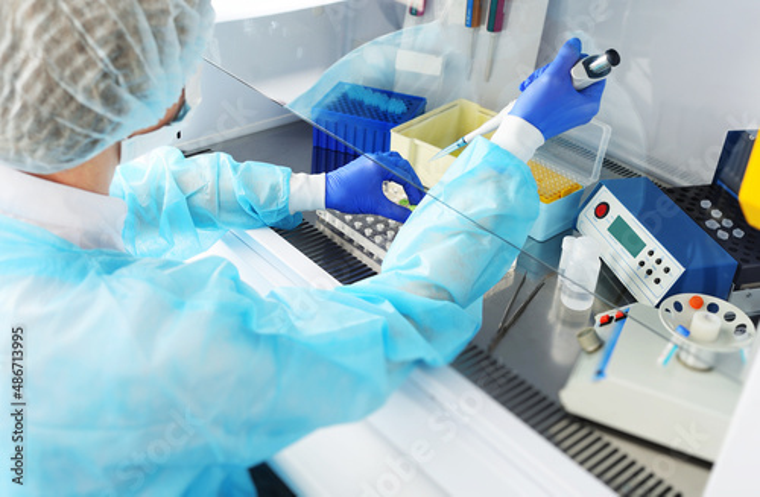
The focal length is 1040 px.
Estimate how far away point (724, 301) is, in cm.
103.3
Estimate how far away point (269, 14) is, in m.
1.250
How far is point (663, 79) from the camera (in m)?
1.140
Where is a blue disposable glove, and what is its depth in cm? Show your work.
Location: (558, 94)
Edges: (537, 128), (579, 40)
Apparent size = √((579 - 537)² + (128 - 40)²) = 98 px
Physical size ≈ 9.8 cm
Depth = focal length × physical size / apparent size = 1040 × 9.8 / 98 = 104.0 cm
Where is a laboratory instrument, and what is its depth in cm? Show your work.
Location: (660, 385)
Edges: (560, 398), (751, 344)
Apparent size = √((751 - 560)² + (398 - 344)²) = 198 px
Physical size ≈ 17.3 cm
Depth = focal length × physical size / apparent size = 1040 × 17.3 / 198 = 90.9 cm
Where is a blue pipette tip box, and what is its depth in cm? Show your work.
Location: (362, 117)
Edges: (315, 128), (426, 104)
Apparent size = √((426 - 315)² + (128 - 104)²) = 114 px
Physical size ≈ 12.3 cm
Depth = focal length × physical size / apparent size = 1040 × 12.3 / 114 = 112.2 cm
